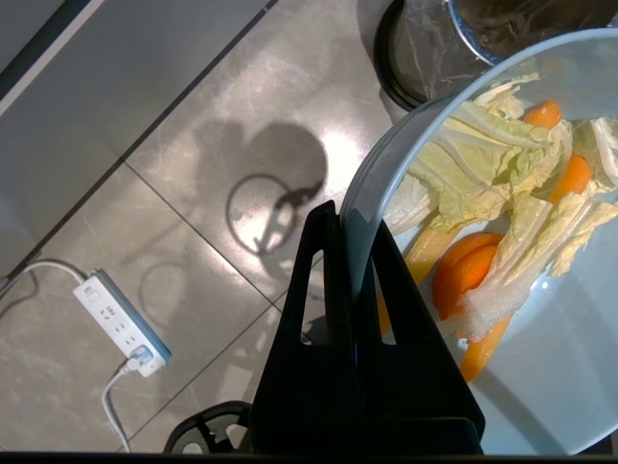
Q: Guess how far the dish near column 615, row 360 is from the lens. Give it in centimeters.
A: Around 16.0 centimeters.
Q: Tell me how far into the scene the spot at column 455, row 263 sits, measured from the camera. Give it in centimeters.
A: Somewhere near 12.6 centimeters.
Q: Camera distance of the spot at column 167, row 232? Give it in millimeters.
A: Its depth is about 765 millimeters.
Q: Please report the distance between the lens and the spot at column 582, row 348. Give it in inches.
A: That's 6.6 inches.
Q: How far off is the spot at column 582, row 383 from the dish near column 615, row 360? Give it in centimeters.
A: I'd say 1.5 centimeters.
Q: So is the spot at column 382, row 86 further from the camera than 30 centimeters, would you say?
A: yes
